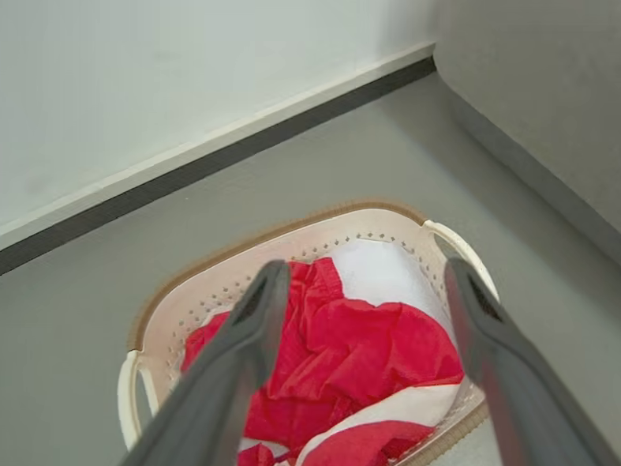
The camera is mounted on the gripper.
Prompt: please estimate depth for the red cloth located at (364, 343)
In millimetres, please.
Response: around 370 mm

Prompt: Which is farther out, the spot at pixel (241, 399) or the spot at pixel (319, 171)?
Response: the spot at pixel (319, 171)

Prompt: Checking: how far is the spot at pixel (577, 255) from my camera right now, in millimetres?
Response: around 501 mm

